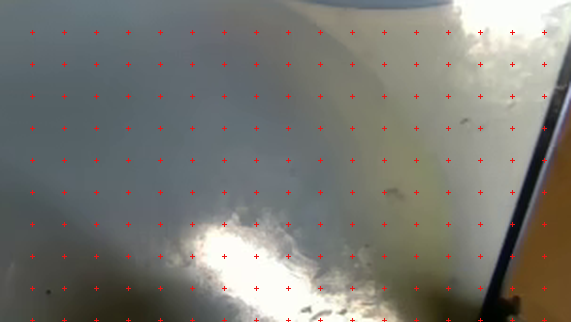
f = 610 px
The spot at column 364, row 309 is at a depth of 87 mm.
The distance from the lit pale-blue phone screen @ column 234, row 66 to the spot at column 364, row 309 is 39 mm.
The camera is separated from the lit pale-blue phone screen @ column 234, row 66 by 68 mm.
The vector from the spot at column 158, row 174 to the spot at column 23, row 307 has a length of 28 mm.
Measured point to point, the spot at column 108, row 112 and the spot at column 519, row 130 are 48 mm apart.
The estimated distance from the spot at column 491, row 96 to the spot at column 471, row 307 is 31 mm.
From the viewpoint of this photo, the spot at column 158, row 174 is 73 mm away.
